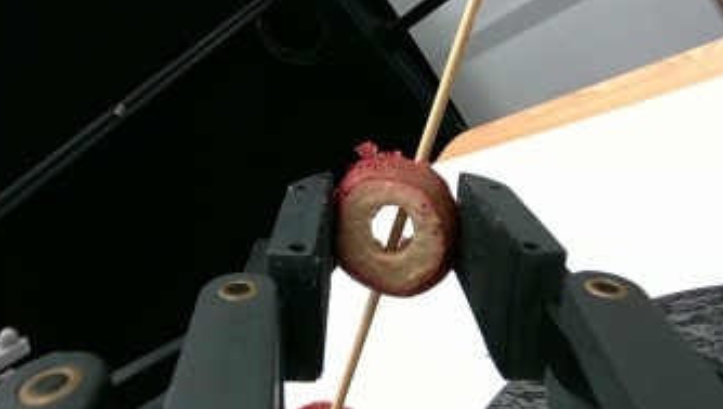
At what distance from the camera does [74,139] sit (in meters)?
1.07

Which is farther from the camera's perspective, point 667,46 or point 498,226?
point 667,46

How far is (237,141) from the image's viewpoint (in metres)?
1.31

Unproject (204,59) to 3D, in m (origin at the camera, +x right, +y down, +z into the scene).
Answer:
(-0.427, -0.396, 1.260)

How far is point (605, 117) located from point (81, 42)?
1179 mm

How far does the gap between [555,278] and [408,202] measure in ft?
0.12

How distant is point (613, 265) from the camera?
256 millimetres

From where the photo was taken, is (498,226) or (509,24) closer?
(498,226)

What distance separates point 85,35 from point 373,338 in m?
1.12

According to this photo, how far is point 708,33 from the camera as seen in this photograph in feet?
3.89

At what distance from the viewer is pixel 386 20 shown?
1468 mm

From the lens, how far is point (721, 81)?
0.30 m

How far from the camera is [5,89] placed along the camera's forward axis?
1016 mm

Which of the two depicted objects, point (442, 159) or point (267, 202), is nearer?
point (442, 159)

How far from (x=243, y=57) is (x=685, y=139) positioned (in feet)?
4.06

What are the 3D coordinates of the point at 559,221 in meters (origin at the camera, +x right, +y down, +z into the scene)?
(0.133, 0.011, 0.317)

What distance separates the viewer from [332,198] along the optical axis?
0.11 meters

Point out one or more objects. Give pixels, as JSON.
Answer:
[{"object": "ring slice", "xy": [395, 221]}]
